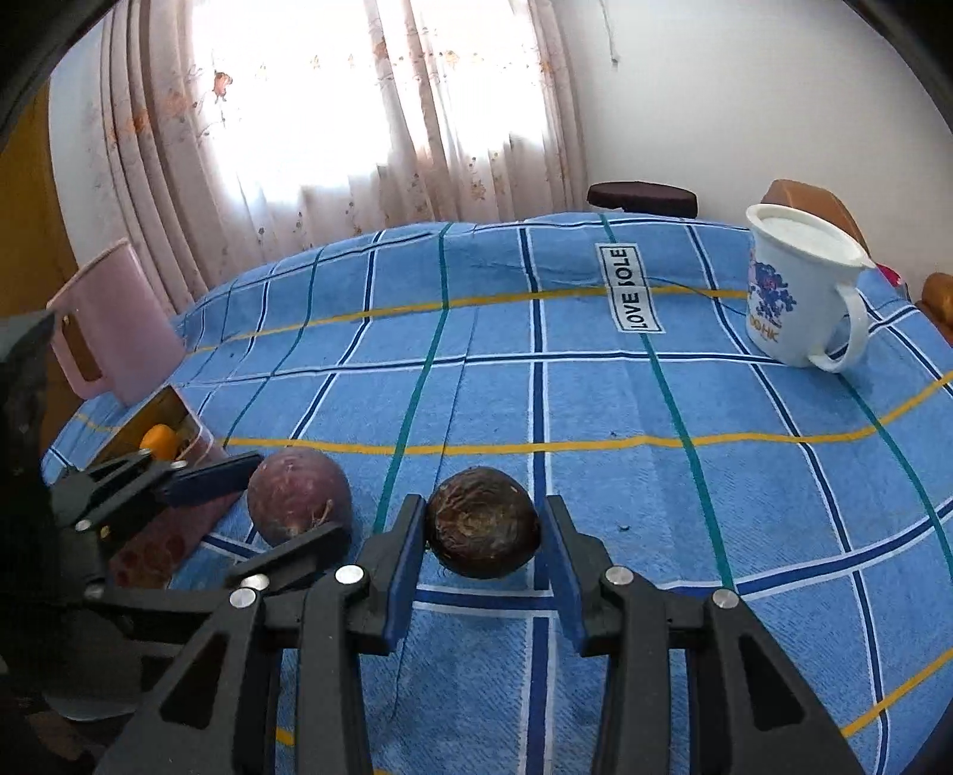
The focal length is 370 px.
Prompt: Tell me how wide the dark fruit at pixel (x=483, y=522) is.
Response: Just about 3.6 centimetres.

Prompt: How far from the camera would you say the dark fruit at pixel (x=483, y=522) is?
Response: Roughly 11.0 centimetres.

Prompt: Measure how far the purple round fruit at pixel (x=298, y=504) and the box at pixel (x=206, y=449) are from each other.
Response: I'd say 8.9 centimetres.

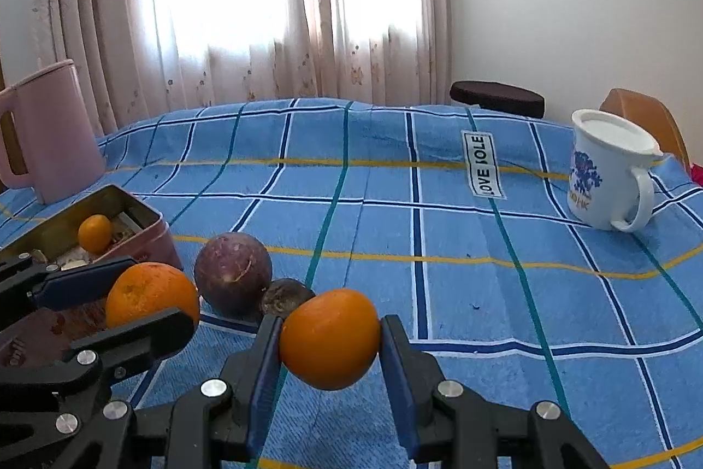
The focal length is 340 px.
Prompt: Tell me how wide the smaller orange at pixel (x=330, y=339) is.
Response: Just about 3.6 centimetres.

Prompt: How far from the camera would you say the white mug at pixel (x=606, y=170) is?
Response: Roughly 21.4 centimetres.

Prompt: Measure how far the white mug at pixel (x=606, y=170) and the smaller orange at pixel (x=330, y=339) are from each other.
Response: I'd say 28.3 centimetres.

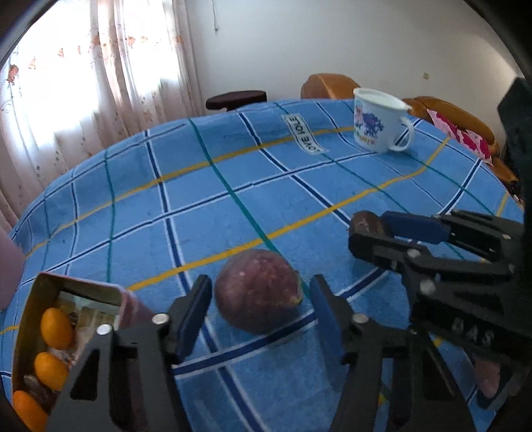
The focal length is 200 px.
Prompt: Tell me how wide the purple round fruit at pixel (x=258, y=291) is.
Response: Just about 4.9 centimetres.

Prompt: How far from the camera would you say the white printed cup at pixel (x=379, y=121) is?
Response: Roughly 24.3 centimetres.

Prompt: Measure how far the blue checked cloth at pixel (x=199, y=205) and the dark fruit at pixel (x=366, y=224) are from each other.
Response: I'd say 16.5 centimetres.

